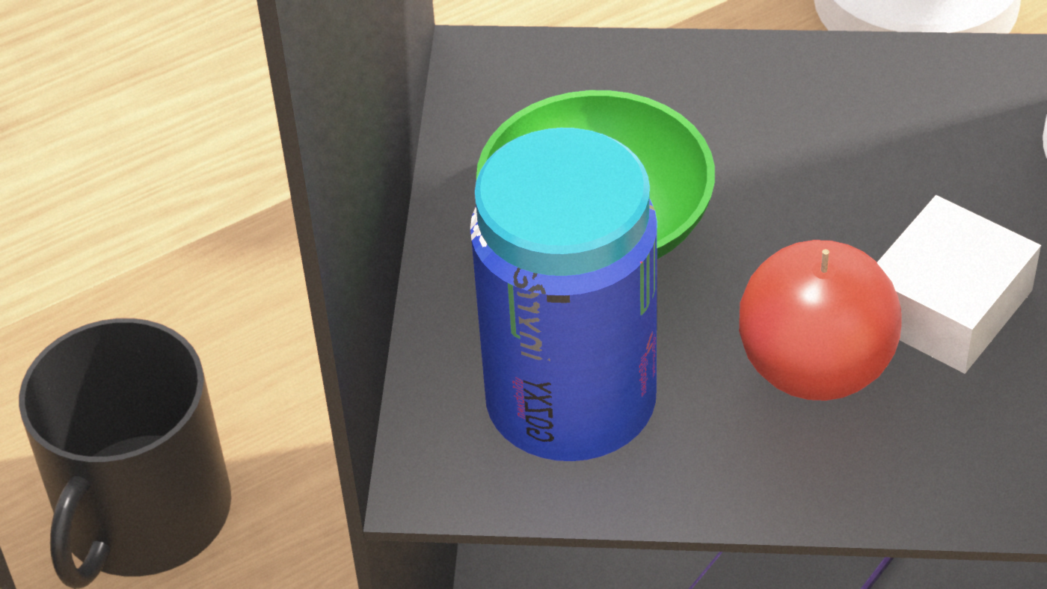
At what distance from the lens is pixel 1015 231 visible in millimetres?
907

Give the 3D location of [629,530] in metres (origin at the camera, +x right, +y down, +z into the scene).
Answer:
(0.038, 0.086, 0.818)

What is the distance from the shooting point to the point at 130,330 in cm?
114.8

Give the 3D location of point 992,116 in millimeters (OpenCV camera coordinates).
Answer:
(198, -75, 951)

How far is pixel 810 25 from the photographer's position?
1.413m

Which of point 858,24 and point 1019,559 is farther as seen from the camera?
point 858,24

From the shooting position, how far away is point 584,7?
2392 millimetres

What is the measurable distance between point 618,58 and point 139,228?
1.292m

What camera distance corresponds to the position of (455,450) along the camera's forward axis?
2.775ft

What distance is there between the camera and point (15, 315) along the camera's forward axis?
7.011 ft

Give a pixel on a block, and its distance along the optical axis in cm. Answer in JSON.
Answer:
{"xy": [958, 281], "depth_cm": 85.6}

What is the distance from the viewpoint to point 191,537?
1.153 meters

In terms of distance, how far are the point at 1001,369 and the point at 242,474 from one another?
1.571 ft

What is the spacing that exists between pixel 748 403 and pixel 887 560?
1.005ft

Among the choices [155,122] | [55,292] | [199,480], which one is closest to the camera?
[199,480]

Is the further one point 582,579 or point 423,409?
point 582,579

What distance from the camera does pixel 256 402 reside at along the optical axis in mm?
1231

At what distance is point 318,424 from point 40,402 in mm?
156
